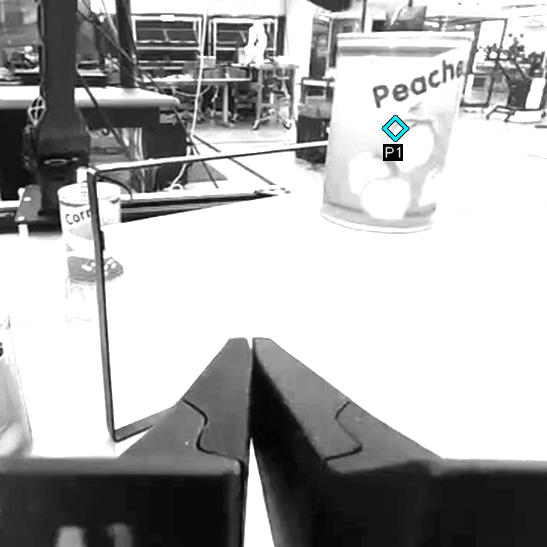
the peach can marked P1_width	5.8 cm
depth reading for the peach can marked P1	24.2 cm
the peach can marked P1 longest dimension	9.6 cm
